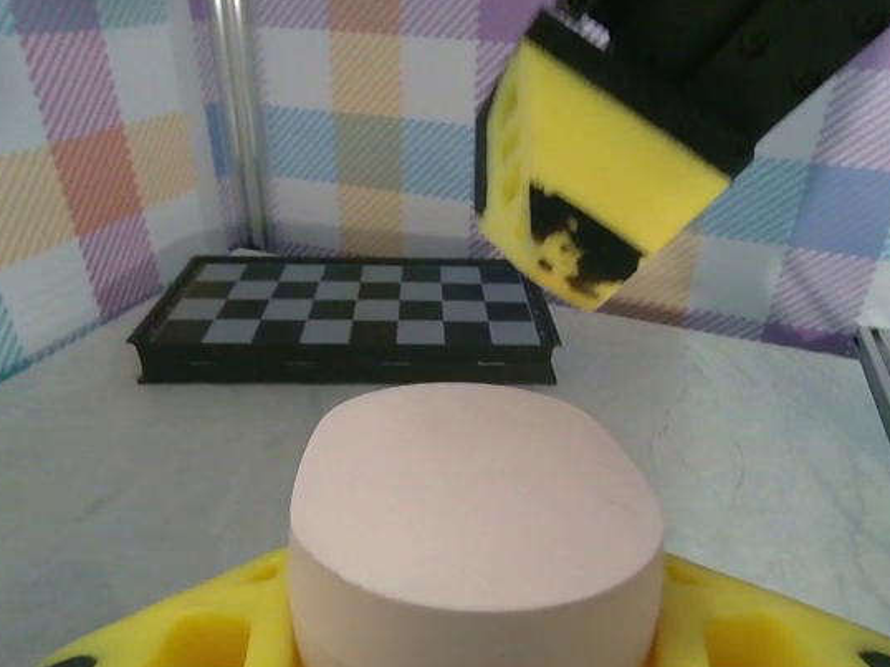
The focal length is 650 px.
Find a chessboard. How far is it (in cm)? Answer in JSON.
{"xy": [240, 318], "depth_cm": 56.6}
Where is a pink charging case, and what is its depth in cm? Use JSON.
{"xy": [475, 566], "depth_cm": 5.5}
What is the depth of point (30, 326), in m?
0.59
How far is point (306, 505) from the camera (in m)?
0.07
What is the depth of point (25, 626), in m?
0.34
